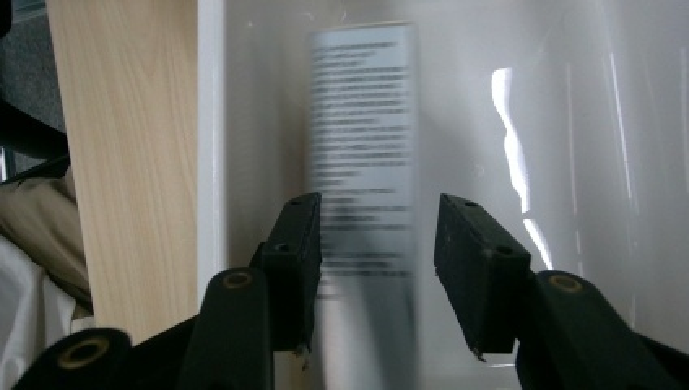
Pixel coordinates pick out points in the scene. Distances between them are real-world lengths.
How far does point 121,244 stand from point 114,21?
15.5 centimetres

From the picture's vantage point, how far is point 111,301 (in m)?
0.23

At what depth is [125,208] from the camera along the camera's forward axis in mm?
230

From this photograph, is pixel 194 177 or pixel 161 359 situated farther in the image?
pixel 194 177

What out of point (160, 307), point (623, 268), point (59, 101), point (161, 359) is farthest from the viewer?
point (59, 101)

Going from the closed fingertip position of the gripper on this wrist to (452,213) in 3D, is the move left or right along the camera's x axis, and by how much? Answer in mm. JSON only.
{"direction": "right", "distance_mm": 19}

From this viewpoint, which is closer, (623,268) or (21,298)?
(623,268)

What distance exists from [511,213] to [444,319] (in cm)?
6.8

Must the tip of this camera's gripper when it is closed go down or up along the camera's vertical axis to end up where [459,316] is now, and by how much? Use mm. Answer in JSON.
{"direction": "down", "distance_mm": 22}

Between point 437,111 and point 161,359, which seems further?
point 437,111

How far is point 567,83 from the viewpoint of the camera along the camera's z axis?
0.20 m

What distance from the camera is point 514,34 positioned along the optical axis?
20.2 cm

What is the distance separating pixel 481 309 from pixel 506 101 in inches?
6.34

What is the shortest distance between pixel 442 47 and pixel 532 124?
6.7 cm

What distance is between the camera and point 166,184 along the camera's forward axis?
8.96 inches

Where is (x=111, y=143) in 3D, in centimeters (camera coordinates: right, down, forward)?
(-15.6, -3.4, 23.6)

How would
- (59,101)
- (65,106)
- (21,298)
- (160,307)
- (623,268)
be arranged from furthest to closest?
(59,101) → (21,298) → (65,106) → (160,307) → (623,268)

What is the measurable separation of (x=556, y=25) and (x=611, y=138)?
7.1cm

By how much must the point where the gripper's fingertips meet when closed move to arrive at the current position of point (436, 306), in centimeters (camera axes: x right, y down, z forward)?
(4.2, 5.5, 8.1)

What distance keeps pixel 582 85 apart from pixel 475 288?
177mm

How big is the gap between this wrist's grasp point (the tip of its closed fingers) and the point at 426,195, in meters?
0.10

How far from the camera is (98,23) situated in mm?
246

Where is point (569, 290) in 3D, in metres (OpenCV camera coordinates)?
(0.042, 0.018, 0.065)

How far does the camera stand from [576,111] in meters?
0.19

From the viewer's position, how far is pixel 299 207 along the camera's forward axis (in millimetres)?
89

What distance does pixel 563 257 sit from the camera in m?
0.19

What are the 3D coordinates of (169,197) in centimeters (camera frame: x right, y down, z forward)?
(-11.2, 0.2, 22.7)
